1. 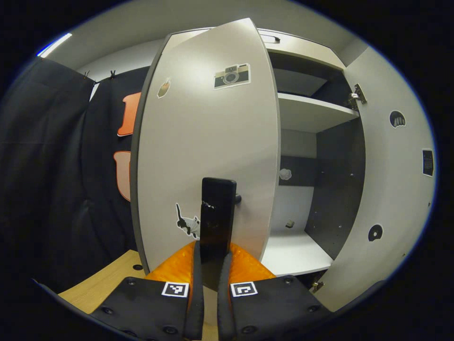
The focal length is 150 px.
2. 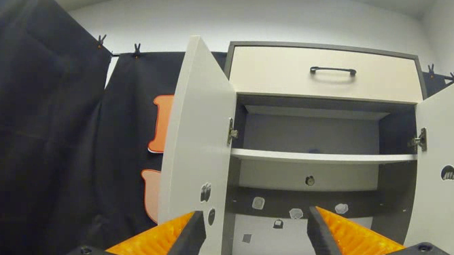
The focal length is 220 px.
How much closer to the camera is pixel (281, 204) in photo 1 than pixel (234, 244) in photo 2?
7.1 inches

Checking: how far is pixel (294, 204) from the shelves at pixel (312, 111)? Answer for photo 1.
around 15.0 inches

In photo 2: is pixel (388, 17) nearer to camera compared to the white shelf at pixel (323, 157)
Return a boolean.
false

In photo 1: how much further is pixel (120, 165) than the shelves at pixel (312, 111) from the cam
around 12.6 inches

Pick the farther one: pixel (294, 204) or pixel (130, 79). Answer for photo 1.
pixel (130, 79)

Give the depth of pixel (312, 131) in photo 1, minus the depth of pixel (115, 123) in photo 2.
-18.3 inches

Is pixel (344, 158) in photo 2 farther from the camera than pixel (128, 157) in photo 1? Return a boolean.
false

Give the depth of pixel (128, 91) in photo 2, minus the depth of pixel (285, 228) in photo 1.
19.1 inches

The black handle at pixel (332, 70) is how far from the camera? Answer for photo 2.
around 18.1 inches

